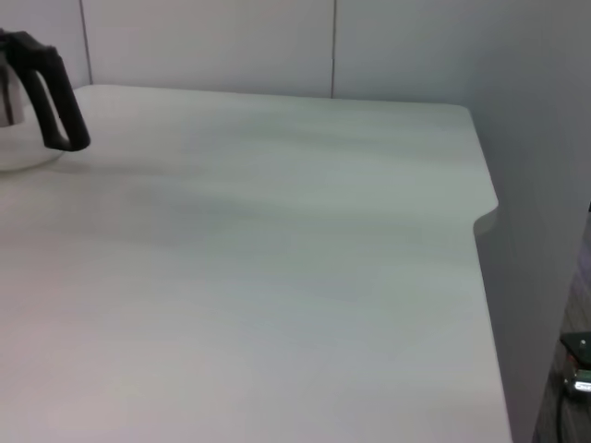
Q1. Nearer to camera: the spot at pixel (562, 297), or the spot at pixel (161, 371)?
1. the spot at pixel (562, 297)
2. the spot at pixel (161, 371)
A1. 2. the spot at pixel (161, 371)

Q2. Range to the spot at pixel (524, 25)?
1. 145.7cm
2. 76.9cm
3. 40.6cm
A2. 2. 76.9cm

Q3. whether the spot at pixel (448, 361) is farther from the viewer than the spot at pixel (354, 92)
1. No
2. Yes
A3. 1. No

Q4. Give me the depth of the spot at pixel (326, 93).
1. 334.9cm
2. 44.5cm
3. 87.2cm
4. 170.8cm
A4. 3. 87.2cm

Q5. 50cm: is the spot at pixel (306, 131) farther than that from the camera?
1. Yes
2. No
A5. 1. Yes

